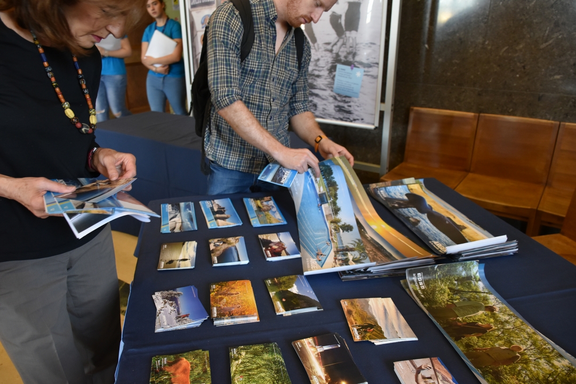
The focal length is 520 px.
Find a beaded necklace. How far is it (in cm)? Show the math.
Position in the image: (61, 97)
Endpoints: (31, 30), (92, 132)
Span in the image = √((92 - 31)² + (132 - 30)²) = 119 px
Physical span ≈ 29.0 cm
Depth = focal length · physical span / span in the image = 520 · 29.0 / 119 = 126.7 cm
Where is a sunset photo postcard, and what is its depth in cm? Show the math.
Position in the image: (220, 213)
Endpoints: (200, 205), (241, 222)
Span in the image = √((241 - 200)² + (222 - 205)²) = 44 px
Physical span ≈ 13.6 cm
Depth = focal length · physical span / span in the image = 520 · 13.6 / 44 = 160.7 cm
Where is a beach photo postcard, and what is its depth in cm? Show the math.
Position in the image: (376, 320)
Endpoints: (342, 307), (417, 339)
Span in the image = √((417 - 342)² + (339 - 307)²) = 82 px
Physical span ≈ 17.6 cm
Depth = focal length · physical span / span in the image = 520 · 17.6 / 82 = 111.6 cm
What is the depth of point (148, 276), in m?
1.270
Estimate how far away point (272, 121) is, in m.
1.710
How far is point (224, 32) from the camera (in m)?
1.490
